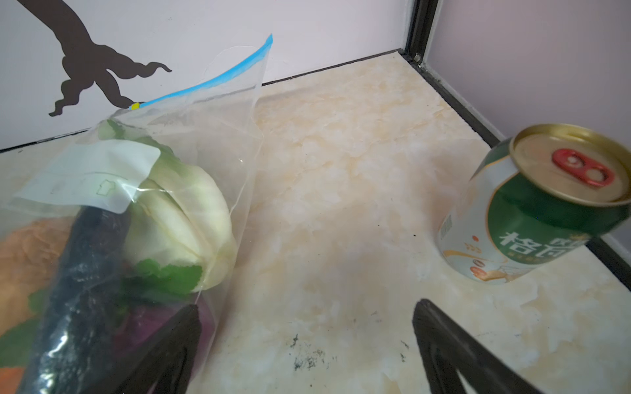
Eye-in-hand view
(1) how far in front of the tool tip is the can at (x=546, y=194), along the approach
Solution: Still 3.7 centimetres.
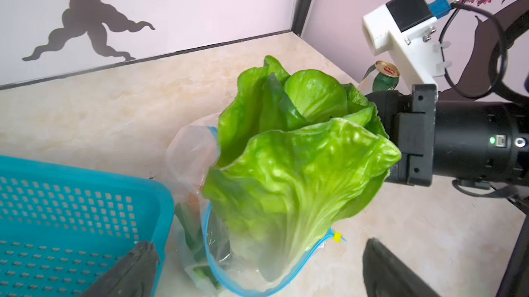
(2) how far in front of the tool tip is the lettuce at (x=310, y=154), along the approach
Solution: Still 3.5 centimetres.
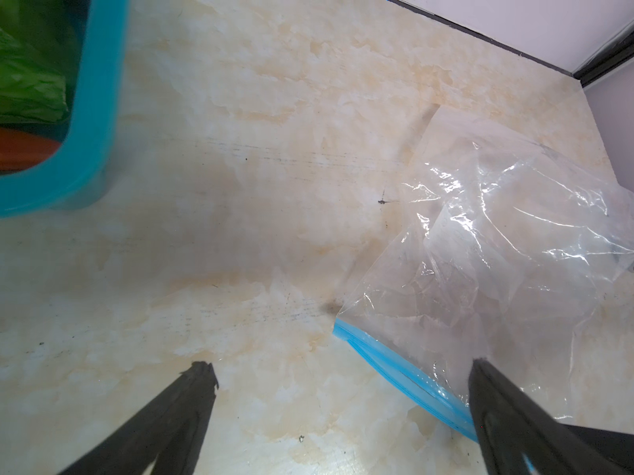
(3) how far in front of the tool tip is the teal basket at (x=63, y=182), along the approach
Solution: Still 3.4 centimetres.
